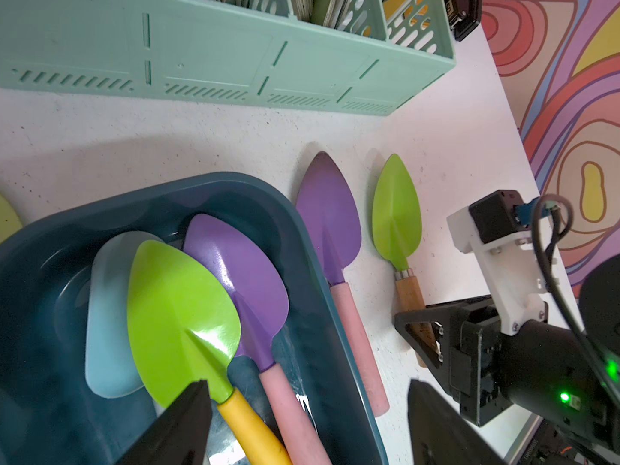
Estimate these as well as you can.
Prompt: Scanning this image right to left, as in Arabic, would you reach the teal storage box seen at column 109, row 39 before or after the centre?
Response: after

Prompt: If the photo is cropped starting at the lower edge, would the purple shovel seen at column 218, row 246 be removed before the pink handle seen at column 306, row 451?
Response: no

